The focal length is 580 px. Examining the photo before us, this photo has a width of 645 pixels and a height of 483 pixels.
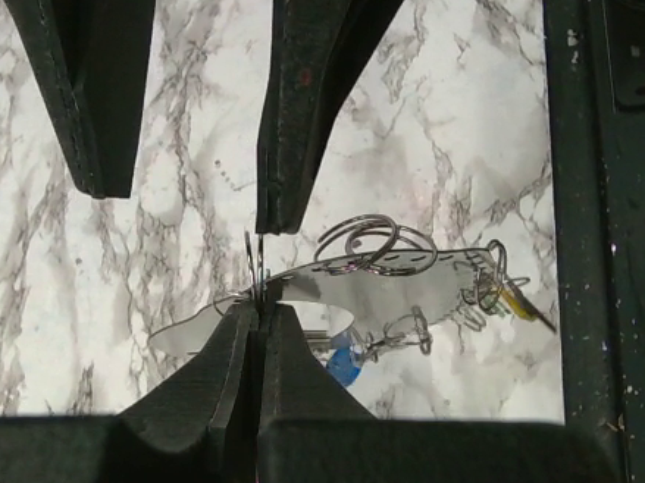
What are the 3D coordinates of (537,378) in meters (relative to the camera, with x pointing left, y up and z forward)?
(-0.134, -0.086, 0.368)

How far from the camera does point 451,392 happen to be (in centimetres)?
38.3

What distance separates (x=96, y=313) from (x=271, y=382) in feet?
1.523

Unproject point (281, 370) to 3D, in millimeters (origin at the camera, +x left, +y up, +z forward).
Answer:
(7, -22, 96)

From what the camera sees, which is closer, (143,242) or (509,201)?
(509,201)

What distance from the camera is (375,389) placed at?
1.315 ft

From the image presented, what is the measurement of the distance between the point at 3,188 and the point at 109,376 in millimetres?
274

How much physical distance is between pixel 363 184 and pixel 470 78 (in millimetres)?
116

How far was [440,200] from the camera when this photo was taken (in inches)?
16.84

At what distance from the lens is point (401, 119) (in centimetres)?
46.1

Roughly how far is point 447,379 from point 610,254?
13.2 centimetres

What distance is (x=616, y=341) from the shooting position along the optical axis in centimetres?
36.3

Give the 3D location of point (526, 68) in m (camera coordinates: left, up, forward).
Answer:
(-0.152, 0.129, 0.437)

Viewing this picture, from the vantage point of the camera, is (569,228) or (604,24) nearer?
(569,228)

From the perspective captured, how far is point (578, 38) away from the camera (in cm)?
43.7

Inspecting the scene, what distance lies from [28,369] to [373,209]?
352 millimetres

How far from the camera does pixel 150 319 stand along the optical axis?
0.486 m

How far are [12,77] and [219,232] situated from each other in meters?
0.388

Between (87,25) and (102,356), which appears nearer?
(87,25)

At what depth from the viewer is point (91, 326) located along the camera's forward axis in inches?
19.93

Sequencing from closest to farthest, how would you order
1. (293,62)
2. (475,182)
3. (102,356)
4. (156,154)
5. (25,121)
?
(293,62) < (475,182) < (102,356) < (156,154) < (25,121)

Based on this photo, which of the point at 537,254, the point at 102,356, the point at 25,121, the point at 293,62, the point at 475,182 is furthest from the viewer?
the point at 25,121

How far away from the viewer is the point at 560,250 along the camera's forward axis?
39.3cm
